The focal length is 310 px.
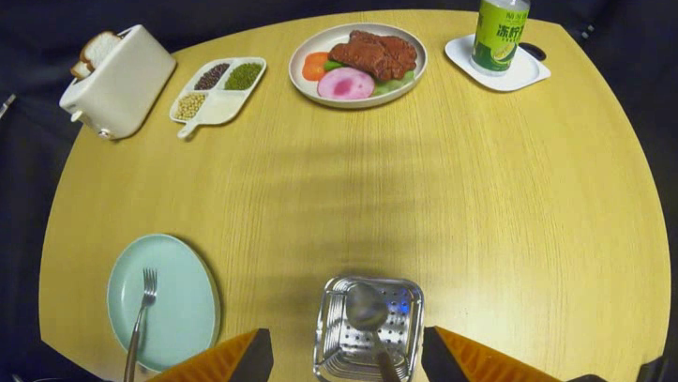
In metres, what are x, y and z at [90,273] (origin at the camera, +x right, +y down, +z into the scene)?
(-0.435, 0.149, 0.384)

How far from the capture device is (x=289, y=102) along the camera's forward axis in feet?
1.439

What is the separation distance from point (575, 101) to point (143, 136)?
0.740 m

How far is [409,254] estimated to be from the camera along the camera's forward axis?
30.3 cm

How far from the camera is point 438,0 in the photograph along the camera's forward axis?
1.712ft

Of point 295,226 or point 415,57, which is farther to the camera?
point 415,57

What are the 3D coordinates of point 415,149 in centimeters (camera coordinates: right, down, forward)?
(9.1, -5.8, 35.7)

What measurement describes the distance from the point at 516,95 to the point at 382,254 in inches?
12.57

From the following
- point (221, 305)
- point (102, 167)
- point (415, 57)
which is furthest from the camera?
point (102, 167)

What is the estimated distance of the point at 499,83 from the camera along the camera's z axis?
1.218ft

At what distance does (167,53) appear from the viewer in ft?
1.757

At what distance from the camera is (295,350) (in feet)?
0.920

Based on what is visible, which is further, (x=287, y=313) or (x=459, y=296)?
(x=287, y=313)

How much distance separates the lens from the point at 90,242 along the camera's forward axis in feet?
1.354

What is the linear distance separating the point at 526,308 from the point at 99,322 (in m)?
0.602

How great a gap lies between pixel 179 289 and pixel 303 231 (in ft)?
0.608

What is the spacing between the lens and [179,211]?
392 mm
